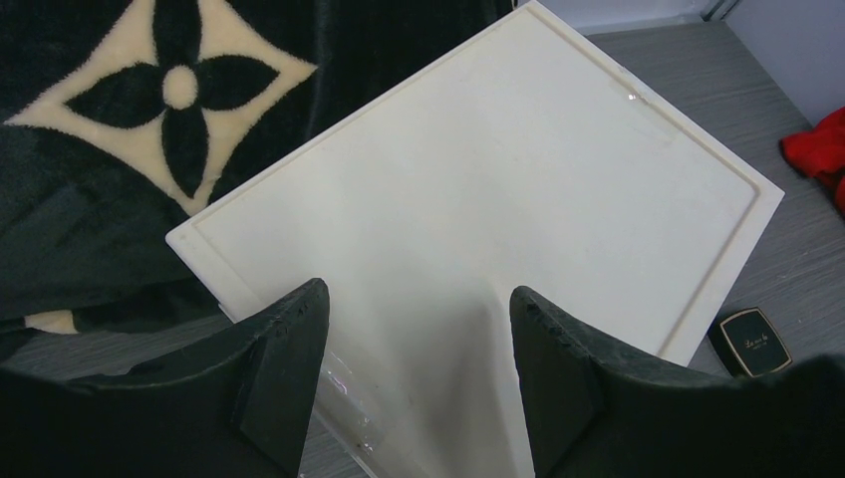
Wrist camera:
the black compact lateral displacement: 13.2 inches to the right
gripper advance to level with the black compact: 4.7 inches
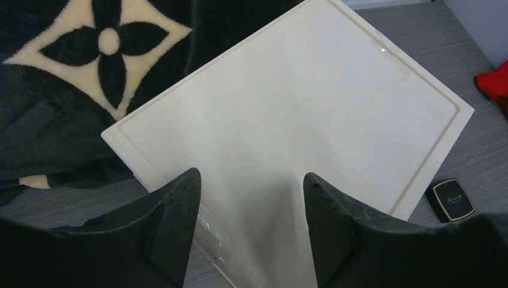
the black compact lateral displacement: 13.1 inches to the right
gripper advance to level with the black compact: 5.3 inches
